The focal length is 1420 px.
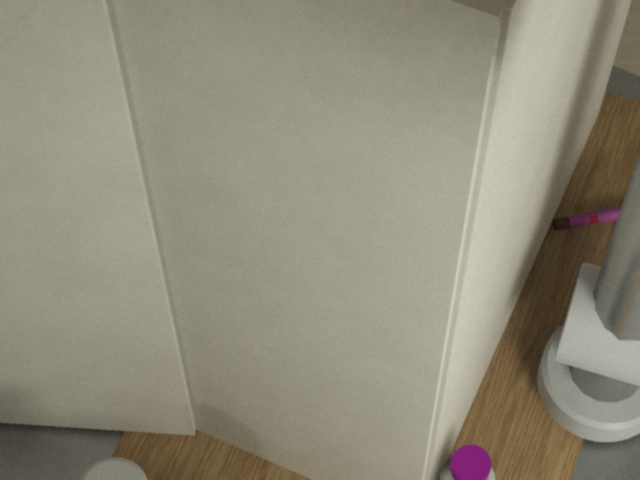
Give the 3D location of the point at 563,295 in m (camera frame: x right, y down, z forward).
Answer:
(0.215, 0.049, 1.254)

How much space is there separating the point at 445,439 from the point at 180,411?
0.217 metres

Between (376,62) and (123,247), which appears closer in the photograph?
(376,62)

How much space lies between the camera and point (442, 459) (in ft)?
3.700

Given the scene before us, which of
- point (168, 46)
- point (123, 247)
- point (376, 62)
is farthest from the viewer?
point (123, 247)

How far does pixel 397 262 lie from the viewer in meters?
0.800

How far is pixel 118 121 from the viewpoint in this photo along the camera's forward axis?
78.8 centimetres

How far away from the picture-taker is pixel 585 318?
107.9 centimetres

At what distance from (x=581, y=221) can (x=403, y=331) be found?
457 millimetres

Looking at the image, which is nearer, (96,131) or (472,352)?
(96,131)

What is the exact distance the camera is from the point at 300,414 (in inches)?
41.72

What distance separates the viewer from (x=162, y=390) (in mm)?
1109

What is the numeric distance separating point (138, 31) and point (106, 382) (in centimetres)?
44.8

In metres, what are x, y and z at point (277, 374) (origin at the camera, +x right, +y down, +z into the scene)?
(-0.030, 0.096, 1.015)

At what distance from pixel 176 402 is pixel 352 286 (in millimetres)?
326

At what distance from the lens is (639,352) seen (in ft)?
3.527

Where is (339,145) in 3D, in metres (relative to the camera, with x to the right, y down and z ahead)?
(0.010, -0.048, 0.725)

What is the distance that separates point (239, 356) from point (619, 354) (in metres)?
0.292

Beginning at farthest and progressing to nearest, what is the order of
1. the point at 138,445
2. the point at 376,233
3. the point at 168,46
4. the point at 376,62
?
the point at 138,445 → the point at 376,233 → the point at 168,46 → the point at 376,62

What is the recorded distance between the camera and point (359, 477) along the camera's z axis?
1.117m

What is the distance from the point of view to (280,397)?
3.441ft

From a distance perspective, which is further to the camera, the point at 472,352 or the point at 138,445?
the point at 138,445

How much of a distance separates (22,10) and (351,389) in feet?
1.269
